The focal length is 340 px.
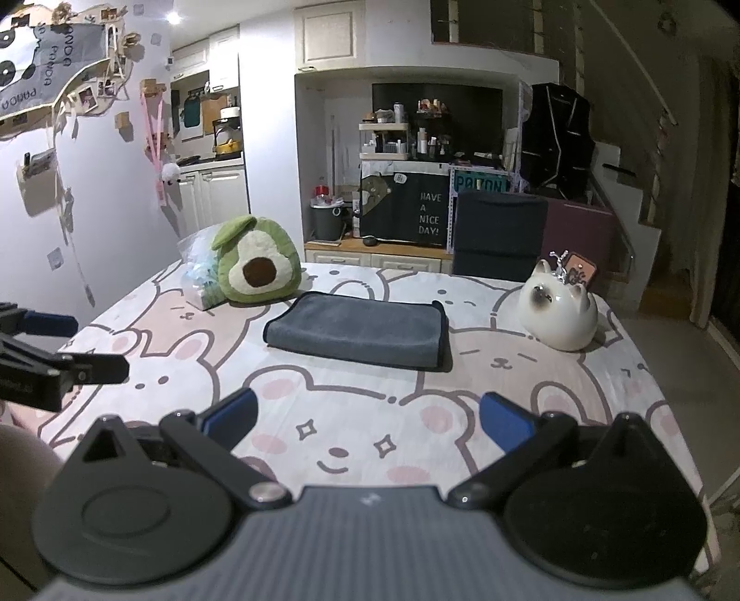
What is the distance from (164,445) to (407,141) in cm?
238.8

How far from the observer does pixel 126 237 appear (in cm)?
101.5

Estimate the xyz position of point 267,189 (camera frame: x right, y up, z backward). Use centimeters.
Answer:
(-74.9, 91.0, -232.4)

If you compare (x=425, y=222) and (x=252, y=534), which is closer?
(x=252, y=534)

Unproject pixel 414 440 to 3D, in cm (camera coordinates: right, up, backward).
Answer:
(5.5, -15.8, -40.8)

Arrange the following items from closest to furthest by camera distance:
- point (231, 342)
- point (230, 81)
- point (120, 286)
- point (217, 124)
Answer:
point (231, 342) < point (120, 286) < point (230, 81) < point (217, 124)

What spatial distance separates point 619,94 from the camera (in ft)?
4.68

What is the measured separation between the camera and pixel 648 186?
1.65 metres

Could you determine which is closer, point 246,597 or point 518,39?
point 246,597

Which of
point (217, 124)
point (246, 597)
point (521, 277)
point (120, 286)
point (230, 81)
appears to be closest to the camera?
point (246, 597)

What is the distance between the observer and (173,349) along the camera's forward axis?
0.56 m

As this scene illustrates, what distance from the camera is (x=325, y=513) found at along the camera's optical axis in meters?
0.05

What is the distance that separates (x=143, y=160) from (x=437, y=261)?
1881mm

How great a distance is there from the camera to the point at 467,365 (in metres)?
0.53

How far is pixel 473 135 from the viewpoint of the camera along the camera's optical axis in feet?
7.17

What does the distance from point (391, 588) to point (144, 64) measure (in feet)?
5.01

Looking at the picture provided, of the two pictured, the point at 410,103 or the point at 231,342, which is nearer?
the point at 231,342

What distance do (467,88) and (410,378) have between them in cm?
236.0

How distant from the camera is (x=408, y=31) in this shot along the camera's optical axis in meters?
1.55

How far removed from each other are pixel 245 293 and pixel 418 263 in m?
1.81

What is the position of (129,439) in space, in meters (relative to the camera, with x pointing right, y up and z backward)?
(-0.060, -0.031, -0.066)

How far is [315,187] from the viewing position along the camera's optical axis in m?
2.49

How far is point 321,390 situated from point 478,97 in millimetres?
2417
